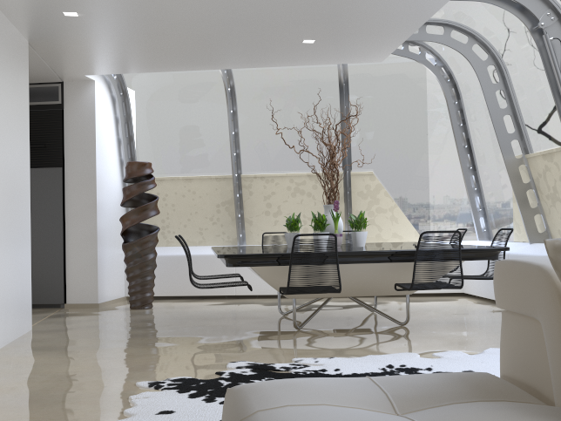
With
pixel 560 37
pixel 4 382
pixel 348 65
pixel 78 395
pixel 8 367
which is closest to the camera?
pixel 78 395

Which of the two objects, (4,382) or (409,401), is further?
(4,382)

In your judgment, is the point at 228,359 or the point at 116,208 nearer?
the point at 228,359

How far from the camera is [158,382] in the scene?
192 inches

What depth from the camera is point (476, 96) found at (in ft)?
31.7

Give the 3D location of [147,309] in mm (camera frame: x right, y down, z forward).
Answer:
(-1621, 1213, 9497)

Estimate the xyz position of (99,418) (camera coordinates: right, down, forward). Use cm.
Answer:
(-93, 107, 401)

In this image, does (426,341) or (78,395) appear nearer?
(78,395)

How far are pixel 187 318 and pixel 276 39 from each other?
3.13m

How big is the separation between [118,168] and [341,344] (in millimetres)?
5479

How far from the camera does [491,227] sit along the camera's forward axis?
1055 centimetres

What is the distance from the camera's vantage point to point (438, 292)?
33.6 ft

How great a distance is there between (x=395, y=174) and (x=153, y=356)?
5.58 m

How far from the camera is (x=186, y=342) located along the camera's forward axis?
662cm

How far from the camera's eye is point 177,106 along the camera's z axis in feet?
35.4

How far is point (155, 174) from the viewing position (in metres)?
11.1

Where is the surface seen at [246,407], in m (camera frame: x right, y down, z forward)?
(-0.09, 0.55, 2.15)

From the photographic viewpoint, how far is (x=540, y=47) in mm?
7156

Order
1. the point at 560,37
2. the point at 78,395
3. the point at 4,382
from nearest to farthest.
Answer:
the point at 78,395
the point at 4,382
the point at 560,37

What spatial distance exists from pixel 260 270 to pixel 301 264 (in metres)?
0.74

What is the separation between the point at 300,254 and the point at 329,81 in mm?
4602

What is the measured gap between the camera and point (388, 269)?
6792mm

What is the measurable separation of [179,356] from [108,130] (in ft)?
17.0
